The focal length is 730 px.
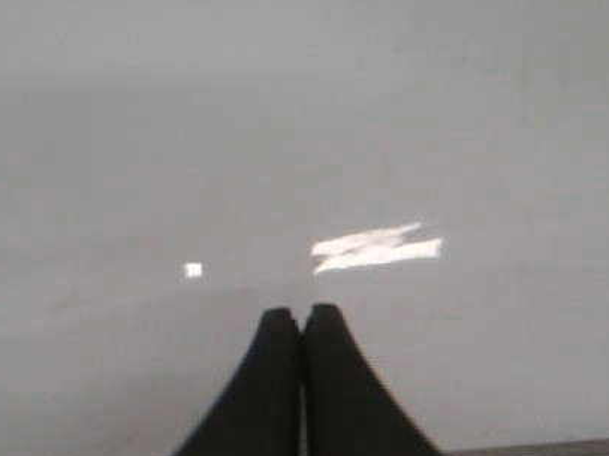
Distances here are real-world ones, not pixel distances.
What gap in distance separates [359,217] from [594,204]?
0.053 meters

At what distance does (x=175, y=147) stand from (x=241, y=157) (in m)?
0.015

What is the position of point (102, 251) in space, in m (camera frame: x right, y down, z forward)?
(-0.046, 0.005, 0.167)

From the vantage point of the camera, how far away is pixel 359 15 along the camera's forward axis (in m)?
0.162

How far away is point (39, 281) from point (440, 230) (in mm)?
91

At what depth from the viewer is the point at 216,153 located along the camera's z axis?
165 mm

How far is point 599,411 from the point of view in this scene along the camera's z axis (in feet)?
0.556

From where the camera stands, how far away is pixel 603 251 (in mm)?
167

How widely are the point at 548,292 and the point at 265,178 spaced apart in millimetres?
69

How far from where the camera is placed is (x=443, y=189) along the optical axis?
0.166 m

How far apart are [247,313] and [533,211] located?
6.8 centimetres

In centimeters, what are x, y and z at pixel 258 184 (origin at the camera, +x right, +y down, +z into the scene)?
(-1.1, -1.0, 16.6)

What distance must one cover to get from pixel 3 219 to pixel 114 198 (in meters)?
0.025

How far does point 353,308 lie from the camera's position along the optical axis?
0.168 metres

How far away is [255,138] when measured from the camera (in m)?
0.165

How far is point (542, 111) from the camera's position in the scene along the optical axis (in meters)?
0.164

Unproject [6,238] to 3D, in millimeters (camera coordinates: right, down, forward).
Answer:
(-67, 2, 166)

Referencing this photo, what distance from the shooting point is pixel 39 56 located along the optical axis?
16.2 cm
